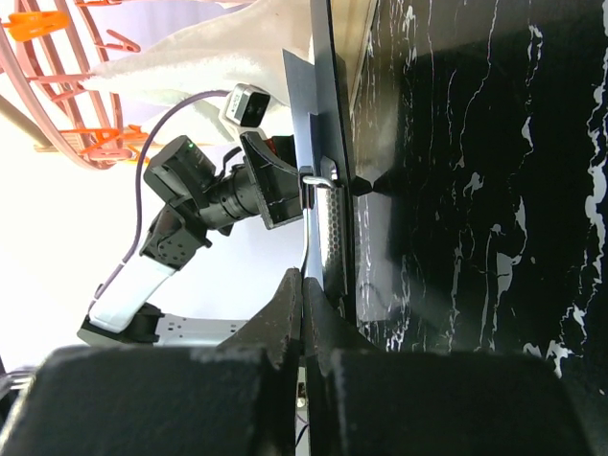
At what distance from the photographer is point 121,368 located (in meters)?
0.033

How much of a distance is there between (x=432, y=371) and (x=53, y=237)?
1.085 m

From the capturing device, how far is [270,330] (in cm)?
8.7

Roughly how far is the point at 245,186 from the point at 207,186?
0.172 feet

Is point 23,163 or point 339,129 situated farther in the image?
point 23,163

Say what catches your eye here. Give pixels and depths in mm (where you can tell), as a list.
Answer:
- clip (331, 225): 135 mm
- folder (301, 104)

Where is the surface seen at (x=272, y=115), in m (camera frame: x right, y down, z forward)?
(-0.039, -0.140, 0.468)

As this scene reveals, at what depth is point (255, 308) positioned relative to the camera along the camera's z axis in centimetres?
100.4

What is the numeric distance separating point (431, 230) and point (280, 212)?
0.552 ft

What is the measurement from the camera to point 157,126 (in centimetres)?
46.7

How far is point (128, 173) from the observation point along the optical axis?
0.876 m

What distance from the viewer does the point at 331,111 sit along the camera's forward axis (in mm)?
137

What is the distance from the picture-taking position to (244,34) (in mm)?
456

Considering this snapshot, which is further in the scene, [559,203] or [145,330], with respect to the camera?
[145,330]

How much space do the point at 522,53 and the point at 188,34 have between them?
425 mm

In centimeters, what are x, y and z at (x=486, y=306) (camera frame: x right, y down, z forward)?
(9.2, 3.9, 18.6)

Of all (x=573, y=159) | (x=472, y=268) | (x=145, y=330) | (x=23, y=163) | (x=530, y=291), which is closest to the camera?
(x=573, y=159)

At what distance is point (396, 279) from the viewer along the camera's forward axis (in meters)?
0.355
